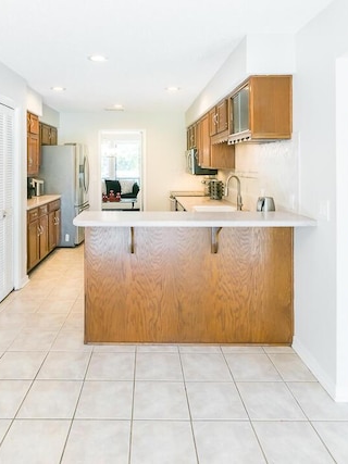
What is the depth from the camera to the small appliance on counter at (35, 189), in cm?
682.4
